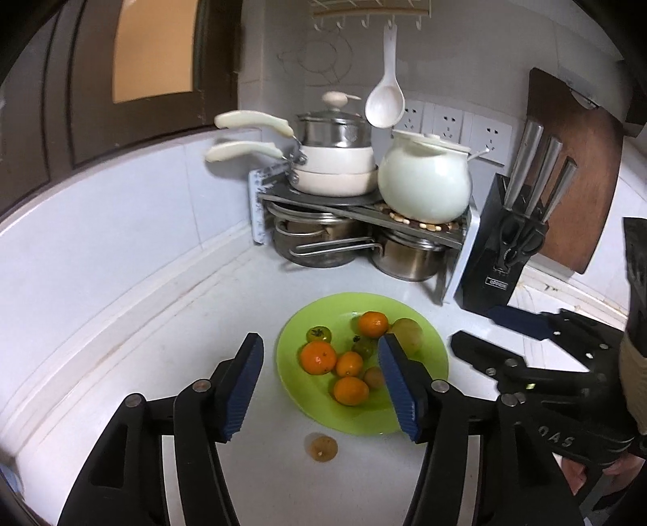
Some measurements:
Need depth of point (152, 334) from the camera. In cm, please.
31.4 centimeters
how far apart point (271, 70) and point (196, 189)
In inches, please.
11.3 inches
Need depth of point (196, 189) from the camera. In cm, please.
36.5 centimeters
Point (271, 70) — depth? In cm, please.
36.6 centimeters
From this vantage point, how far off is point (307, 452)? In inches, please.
8.2 inches
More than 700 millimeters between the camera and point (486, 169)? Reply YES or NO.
NO
